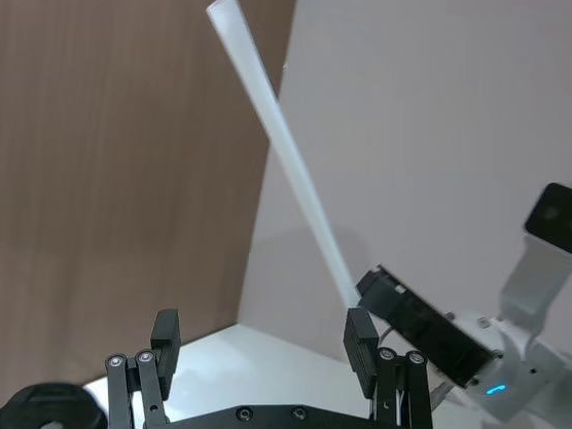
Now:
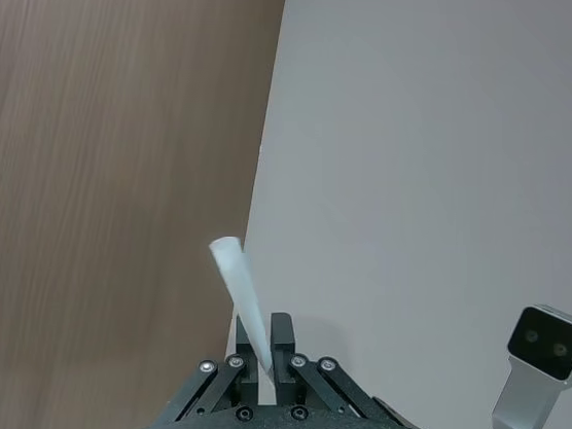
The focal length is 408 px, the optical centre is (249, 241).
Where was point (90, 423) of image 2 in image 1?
[115, 309]
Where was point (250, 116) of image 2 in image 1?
[275, 11]
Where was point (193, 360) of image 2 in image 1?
[214, 263]
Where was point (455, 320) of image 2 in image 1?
[479, 230]
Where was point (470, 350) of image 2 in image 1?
[491, 260]
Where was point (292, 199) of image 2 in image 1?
[318, 104]
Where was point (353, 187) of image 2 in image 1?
[383, 91]
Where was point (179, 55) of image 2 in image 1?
out of view
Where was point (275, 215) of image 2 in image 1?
[299, 122]
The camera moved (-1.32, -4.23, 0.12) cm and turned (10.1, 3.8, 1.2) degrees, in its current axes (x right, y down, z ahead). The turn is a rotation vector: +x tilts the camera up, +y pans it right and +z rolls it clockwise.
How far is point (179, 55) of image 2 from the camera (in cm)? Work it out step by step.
Match in image 1: out of view, so can't triangulate
Estimated depth ≈ 61.9 cm
